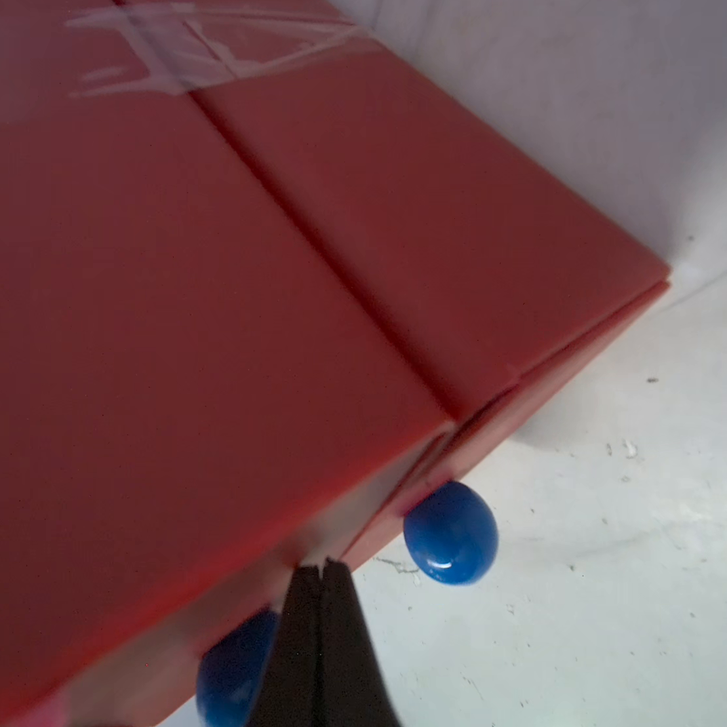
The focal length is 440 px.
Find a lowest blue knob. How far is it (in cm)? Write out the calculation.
Location: (448, 525)
Endpoints: (419, 566), (488, 508)
Span in the image = √((488 - 419)² + (566 - 508)²) = 90 px
Actual span ≈ 2.8 cm
Depth = focal length · actual span / span in the image = 440 · 2.8 / 90 = 13.7 cm
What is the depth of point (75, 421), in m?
0.062
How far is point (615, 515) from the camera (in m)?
0.140
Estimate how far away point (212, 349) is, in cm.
7.1
